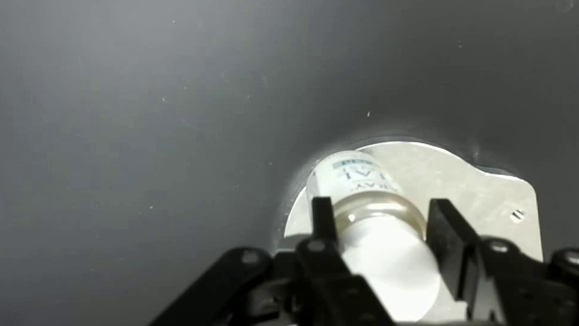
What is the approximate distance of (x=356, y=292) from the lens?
96mm

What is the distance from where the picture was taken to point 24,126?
0.972 ft

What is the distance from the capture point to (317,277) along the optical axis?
0.105 metres

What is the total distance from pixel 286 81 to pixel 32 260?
0.224 m

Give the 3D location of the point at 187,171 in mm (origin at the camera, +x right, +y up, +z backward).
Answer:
(-68, -6, -299)

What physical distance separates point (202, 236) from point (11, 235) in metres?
0.136

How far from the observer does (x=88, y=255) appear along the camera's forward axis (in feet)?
1.047

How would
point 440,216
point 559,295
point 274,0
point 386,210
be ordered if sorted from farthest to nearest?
point 274,0 > point 386,210 > point 440,216 > point 559,295

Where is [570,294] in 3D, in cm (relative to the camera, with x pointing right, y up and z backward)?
(7.3, -3.4, -11.1)

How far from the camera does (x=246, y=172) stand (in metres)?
0.297

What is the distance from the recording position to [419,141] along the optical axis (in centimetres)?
28.5

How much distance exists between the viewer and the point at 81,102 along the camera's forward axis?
0.290 meters

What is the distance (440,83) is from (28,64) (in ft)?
0.849

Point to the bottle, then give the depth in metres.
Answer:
(359, 176), 0.203 metres

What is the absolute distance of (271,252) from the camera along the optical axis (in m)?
0.311

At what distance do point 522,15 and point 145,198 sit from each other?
267mm

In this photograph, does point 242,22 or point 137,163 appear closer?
point 242,22

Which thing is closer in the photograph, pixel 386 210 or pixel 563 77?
pixel 386 210
